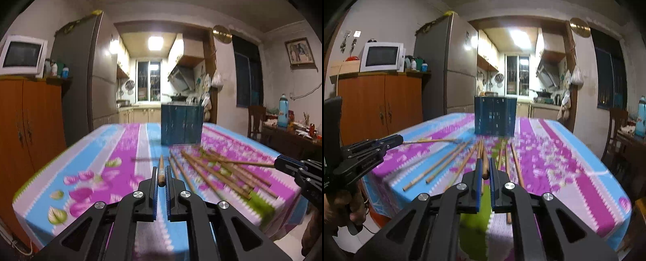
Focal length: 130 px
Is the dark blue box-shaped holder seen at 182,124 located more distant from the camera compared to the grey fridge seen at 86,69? No
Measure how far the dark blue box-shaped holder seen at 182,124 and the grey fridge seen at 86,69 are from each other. 90.2 centimetres
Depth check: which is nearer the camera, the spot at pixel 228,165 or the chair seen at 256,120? The spot at pixel 228,165
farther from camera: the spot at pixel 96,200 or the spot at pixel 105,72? The spot at pixel 105,72
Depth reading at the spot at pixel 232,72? 152.0 centimetres
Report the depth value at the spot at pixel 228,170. 25.2 centimetres
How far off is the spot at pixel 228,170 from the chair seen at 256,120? 202.3 centimetres
